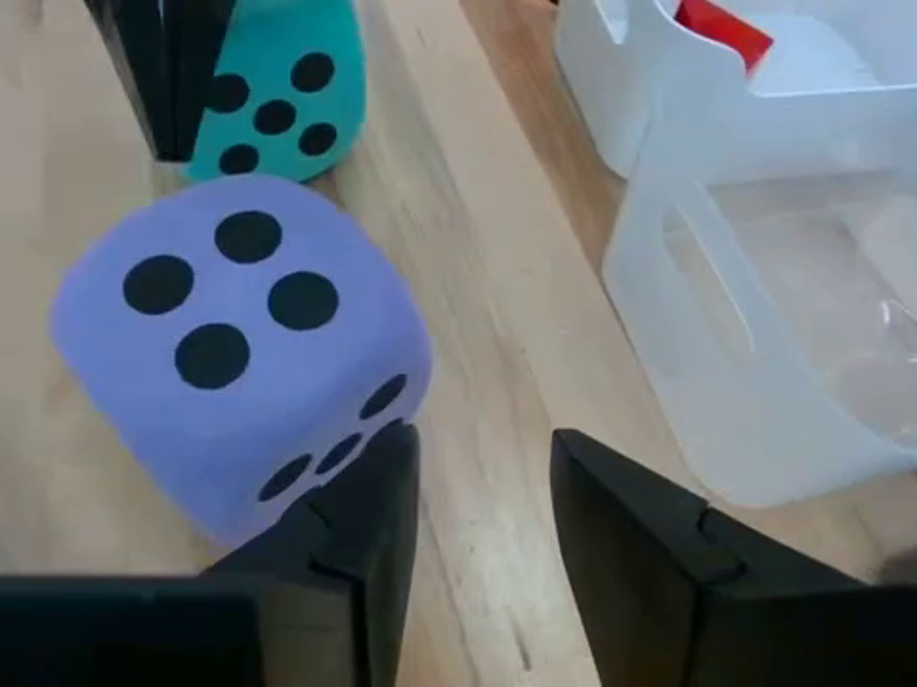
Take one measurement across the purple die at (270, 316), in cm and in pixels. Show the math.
Real size ≈ 7.6 cm
Endpoints: (119, 430), (370, 242)
Size in the image = √((370 - 119)² + (430 - 242)²) = 314 px
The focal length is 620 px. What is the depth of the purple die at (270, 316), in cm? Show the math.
Depth = focal length × real size / size in the image = 620 × 7.6 / 314 = 15.0 cm
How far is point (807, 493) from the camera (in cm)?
19.0
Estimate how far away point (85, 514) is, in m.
0.202
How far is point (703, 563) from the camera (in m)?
0.061
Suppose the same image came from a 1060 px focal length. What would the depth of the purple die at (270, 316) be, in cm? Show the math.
Depth = focal length × real size / size in the image = 1060 × 7.6 / 314 = 25.7 cm
